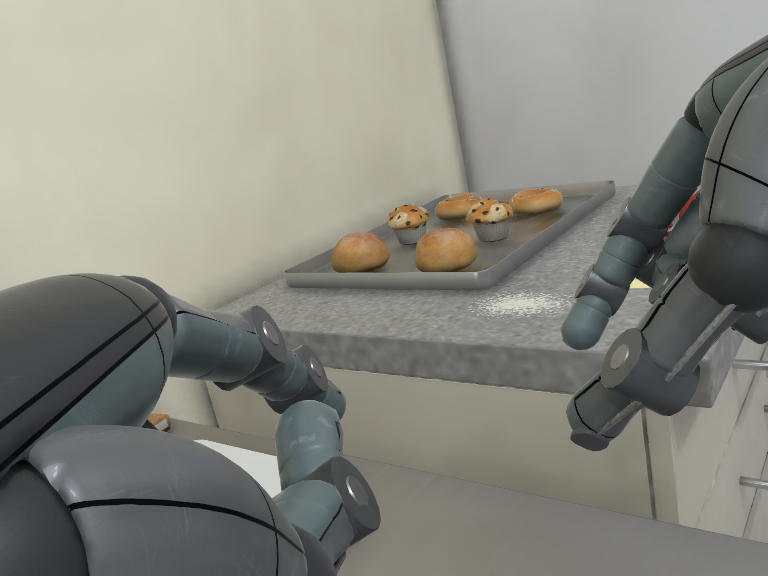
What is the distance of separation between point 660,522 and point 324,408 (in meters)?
0.325

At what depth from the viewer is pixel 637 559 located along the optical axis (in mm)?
398

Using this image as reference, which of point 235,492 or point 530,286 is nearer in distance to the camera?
point 235,492

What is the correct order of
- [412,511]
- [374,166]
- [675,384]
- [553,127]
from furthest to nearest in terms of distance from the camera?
[553,127] → [374,166] → [412,511] → [675,384]

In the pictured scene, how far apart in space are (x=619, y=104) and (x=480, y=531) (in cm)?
88.6

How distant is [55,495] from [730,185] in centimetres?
16.9

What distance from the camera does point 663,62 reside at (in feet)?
3.508

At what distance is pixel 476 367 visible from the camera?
58.7 cm

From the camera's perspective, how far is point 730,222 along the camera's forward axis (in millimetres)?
176

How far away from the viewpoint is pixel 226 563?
0.093 m

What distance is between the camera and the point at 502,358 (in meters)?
0.568

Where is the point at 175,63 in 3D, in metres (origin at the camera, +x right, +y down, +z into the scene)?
(-0.248, -0.267, 0.810)

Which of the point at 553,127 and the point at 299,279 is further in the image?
the point at 553,127

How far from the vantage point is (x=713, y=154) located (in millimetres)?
184

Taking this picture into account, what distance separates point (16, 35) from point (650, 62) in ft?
2.928

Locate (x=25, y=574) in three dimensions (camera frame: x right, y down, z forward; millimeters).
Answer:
(-39, 31, 74)

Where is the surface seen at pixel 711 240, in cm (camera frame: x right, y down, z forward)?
(8.7, -1.3, 18.0)

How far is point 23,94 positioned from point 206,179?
0.750 ft

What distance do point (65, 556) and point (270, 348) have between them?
0.113 meters

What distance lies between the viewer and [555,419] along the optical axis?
1.830 feet

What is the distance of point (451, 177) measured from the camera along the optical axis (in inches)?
51.27

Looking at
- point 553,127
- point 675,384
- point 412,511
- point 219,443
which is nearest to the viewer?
point 675,384

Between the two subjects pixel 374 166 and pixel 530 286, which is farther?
pixel 374 166
